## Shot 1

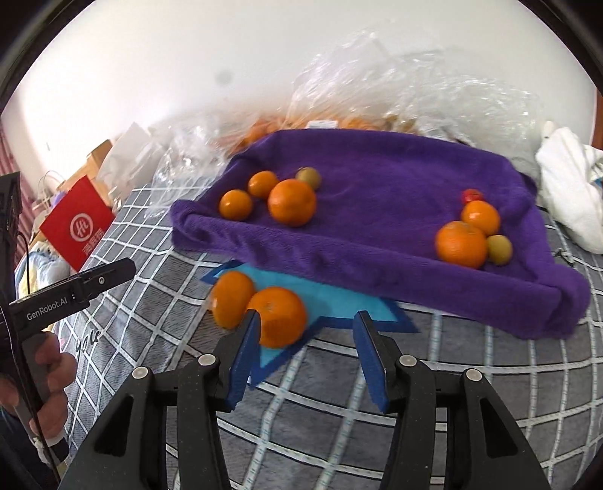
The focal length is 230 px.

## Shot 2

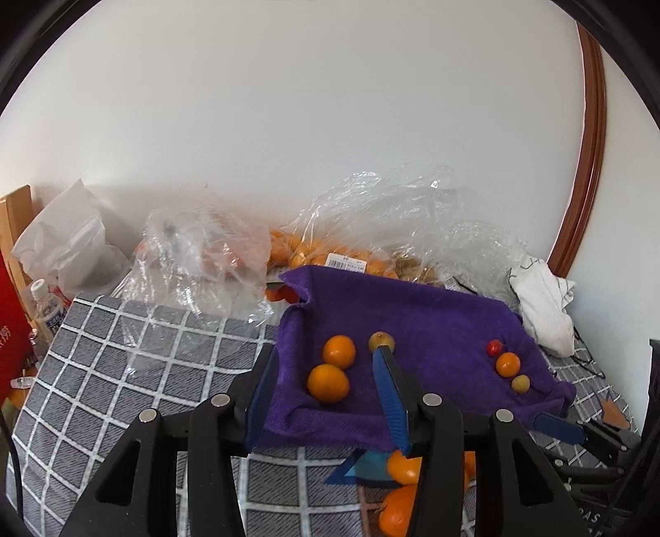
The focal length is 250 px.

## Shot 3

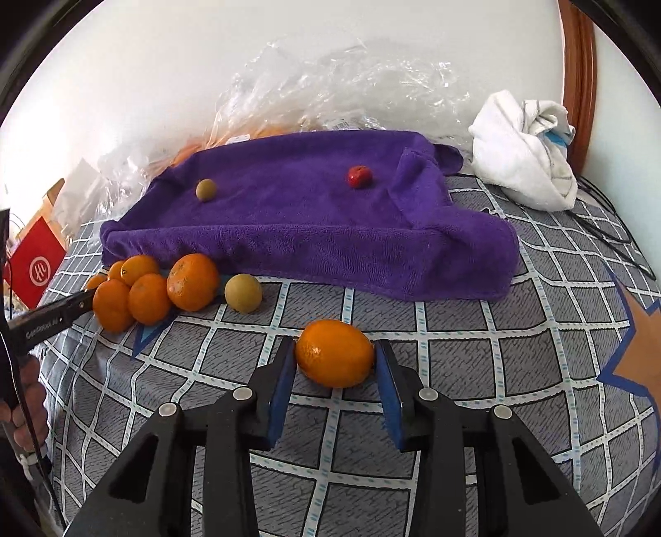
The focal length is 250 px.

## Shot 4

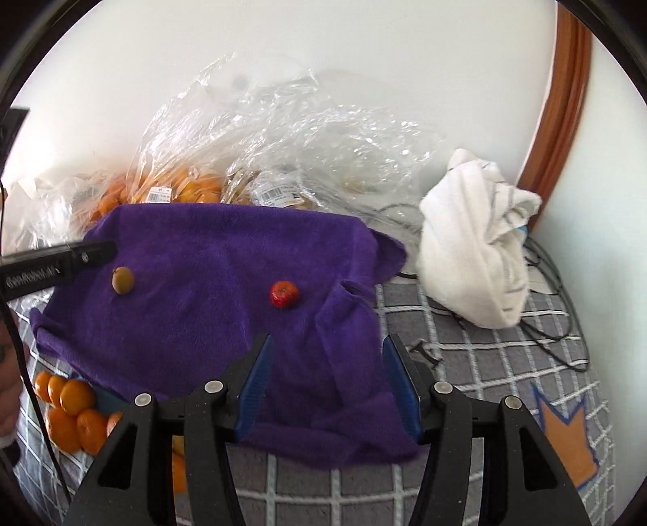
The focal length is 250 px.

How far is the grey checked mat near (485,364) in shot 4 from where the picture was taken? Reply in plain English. Looks like 18.5 centimetres.
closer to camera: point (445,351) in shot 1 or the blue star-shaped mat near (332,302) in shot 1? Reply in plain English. Point (445,351) in shot 1 is the nearer one.
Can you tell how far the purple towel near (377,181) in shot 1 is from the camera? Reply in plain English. Somewhere near 23.6 centimetres.
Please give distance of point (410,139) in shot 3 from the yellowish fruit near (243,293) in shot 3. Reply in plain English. I'd say 24.6 centimetres.
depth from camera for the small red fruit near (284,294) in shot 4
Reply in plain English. Approximately 19.8 centimetres.
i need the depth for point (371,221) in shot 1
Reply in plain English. Close to 20.0 centimetres.
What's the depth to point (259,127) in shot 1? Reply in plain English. About 35.3 centimetres from the camera.
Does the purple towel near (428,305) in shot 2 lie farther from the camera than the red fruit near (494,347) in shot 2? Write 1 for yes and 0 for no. 1
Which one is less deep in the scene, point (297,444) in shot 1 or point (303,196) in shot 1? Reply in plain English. Looks like point (297,444) in shot 1.
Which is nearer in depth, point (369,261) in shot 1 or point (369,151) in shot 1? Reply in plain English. I'd say point (369,261) in shot 1.
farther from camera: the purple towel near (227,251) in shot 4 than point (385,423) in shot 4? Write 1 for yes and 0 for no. 1
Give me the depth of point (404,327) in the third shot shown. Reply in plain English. It's roughly 13.5 centimetres from the lens.
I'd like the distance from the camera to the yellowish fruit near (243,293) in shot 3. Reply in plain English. About 14.5 centimetres.
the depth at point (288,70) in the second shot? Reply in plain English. That's 28.7 centimetres.
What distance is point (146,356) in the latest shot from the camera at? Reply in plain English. Close to 16.1 centimetres.
